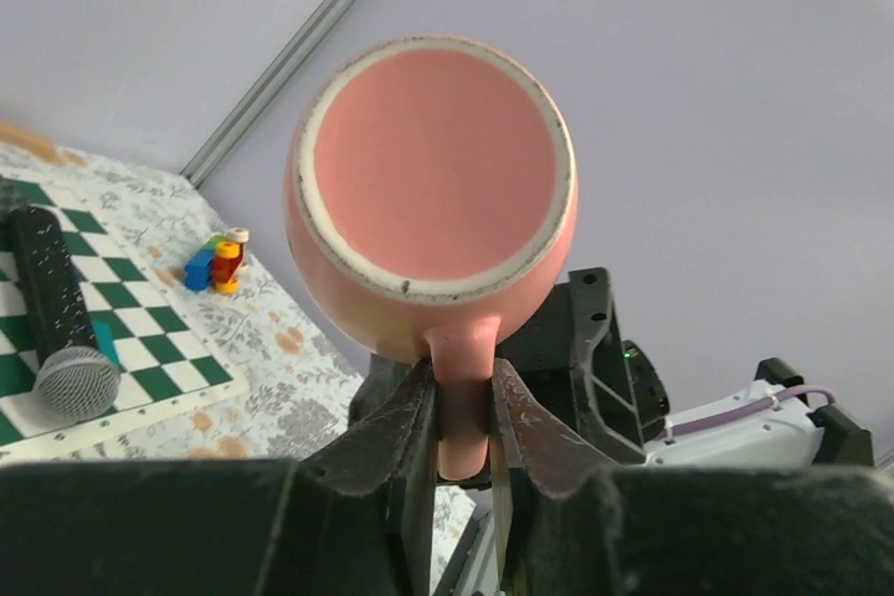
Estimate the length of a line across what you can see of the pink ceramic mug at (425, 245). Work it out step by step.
True size ~ 5.7 cm
Edge pixels: (286, 190), (546, 294)
Apparent size = sqrt((546 - 286)**2 + (294 - 190)**2) = 280 px
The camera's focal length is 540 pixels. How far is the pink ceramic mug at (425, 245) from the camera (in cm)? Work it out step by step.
Distance = focal length * true size / apparent size = 540 * 5.7 / 280 = 11.0 cm
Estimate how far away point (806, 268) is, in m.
0.734
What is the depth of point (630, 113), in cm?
76.0
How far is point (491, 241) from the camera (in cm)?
10.7
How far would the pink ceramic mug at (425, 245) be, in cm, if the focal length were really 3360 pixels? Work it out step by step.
Distance = focal length * true size / apparent size = 3360 * 5.7 / 280 = 68.4 cm
